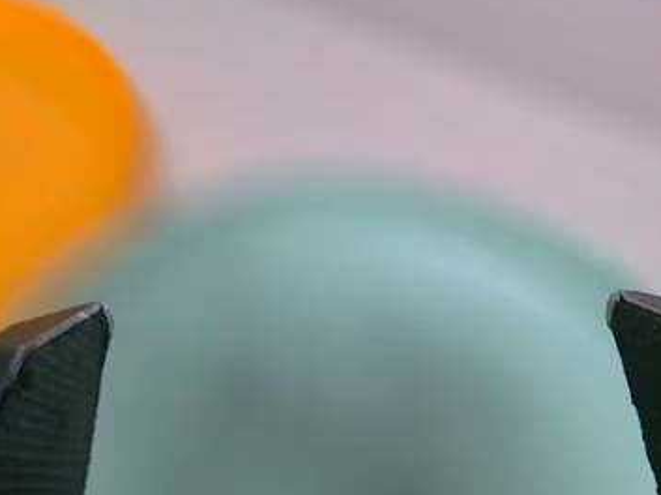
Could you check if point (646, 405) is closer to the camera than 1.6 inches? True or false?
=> false
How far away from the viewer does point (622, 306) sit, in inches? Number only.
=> 3.9
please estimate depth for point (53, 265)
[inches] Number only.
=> 7.6
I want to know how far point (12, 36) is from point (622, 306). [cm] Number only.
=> 24.3
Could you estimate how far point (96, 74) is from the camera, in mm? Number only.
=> 250
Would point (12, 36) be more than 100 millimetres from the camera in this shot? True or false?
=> true
